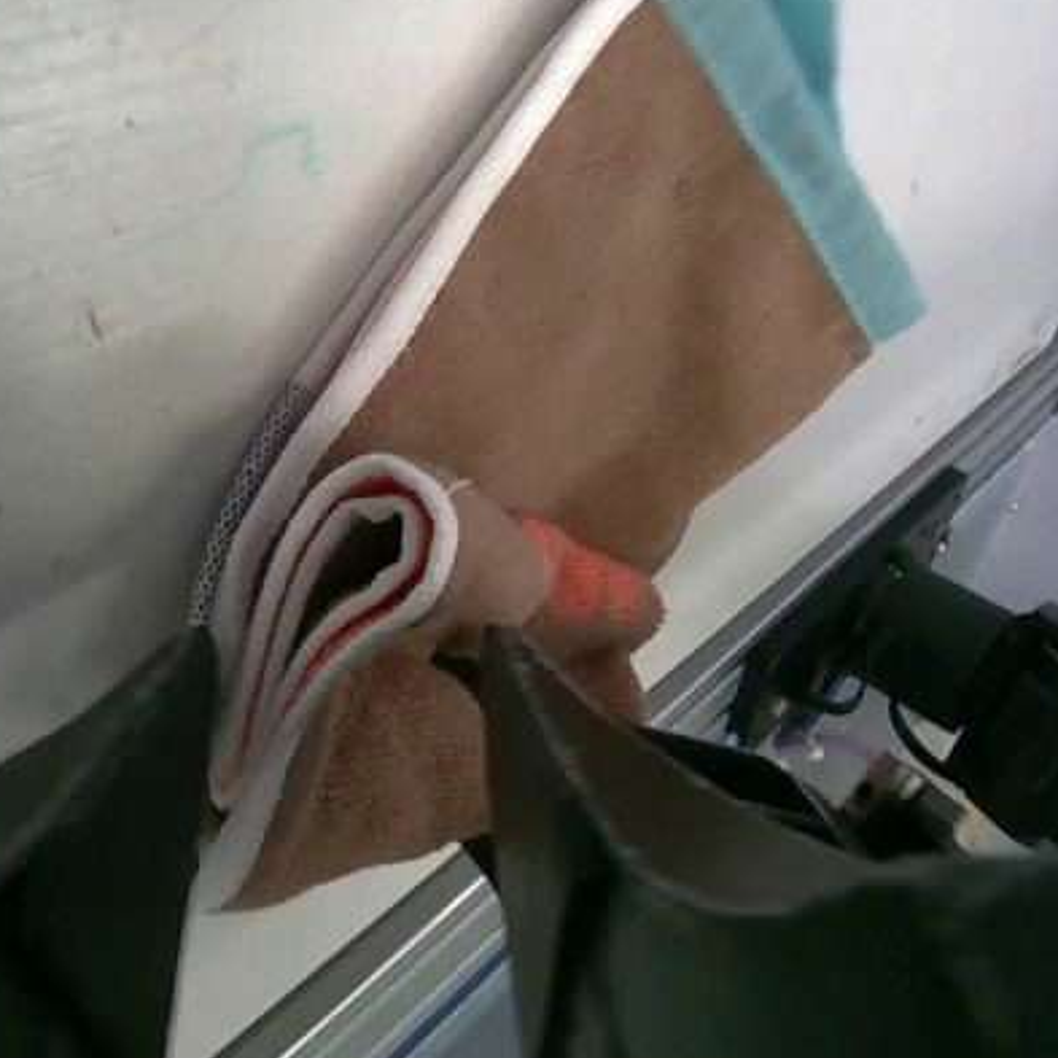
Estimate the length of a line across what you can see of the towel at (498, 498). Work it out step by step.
Real size ≈ 20.3 cm
Opposite edges: (211, 906), (836, 19)
Size in the image = sqrt((836 - 211)^2 + (906 - 19)^2) = 1085 px
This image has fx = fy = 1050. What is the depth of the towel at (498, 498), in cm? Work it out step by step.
Depth = focal length * real size / size in the image = 1050 * 20.3 / 1085 = 19.6 cm
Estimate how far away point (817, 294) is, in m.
0.237
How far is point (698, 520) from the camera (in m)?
0.326
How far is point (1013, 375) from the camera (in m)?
0.566
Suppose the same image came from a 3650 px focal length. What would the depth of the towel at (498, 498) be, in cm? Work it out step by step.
Depth = focal length * real size / size in the image = 3650 * 20.3 / 1085 = 68.3 cm
